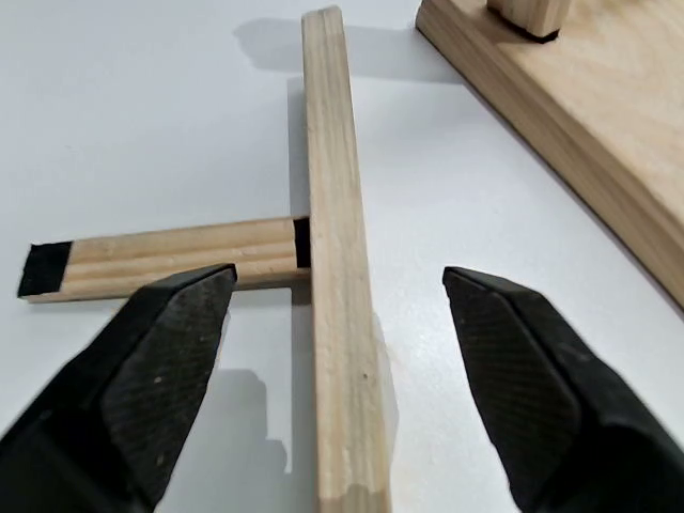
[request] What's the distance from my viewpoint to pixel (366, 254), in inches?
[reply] 4.3
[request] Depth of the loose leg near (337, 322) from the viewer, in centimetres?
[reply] 10.2
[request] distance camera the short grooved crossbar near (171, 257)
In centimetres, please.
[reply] 13.1
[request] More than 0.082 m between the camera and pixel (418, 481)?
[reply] Yes
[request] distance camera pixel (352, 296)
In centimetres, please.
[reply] 10.4
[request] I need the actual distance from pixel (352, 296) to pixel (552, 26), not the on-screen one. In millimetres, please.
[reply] 159
